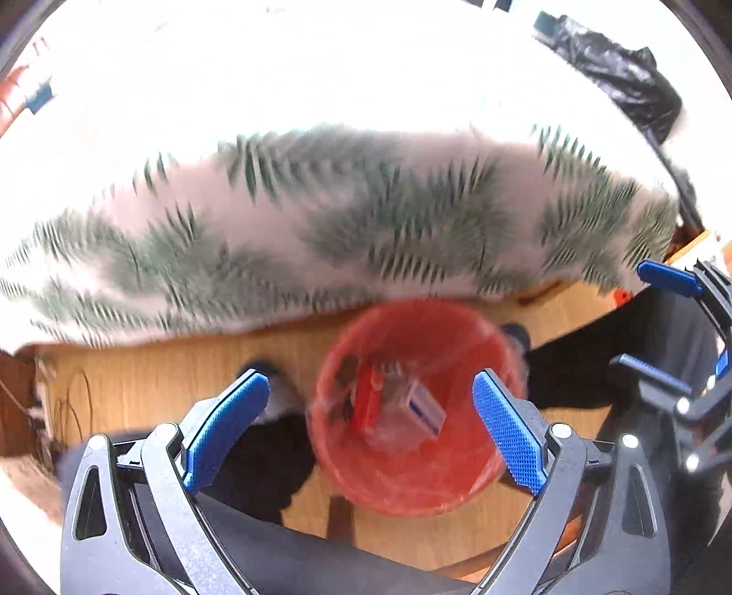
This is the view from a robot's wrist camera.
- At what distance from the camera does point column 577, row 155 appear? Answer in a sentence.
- I'd say 160 millimetres.
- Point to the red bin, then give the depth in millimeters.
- column 411, row 476, 376 millimetres
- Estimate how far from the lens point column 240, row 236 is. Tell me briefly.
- Somewhere near 187 millimetres.
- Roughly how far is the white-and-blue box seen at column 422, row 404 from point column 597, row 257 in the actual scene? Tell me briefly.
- approx 412 millimetres
